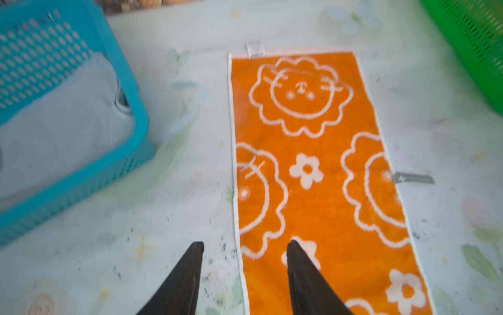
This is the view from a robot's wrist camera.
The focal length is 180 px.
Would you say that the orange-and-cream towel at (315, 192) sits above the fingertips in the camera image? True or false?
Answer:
true
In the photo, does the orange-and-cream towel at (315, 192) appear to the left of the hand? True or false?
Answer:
false
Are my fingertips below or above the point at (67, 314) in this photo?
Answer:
above
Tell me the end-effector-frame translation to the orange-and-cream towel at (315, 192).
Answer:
right by 107 millimetres, down by 81 millimetres, forward by 149 millimetres
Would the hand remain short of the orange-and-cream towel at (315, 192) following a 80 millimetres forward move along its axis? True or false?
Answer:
true
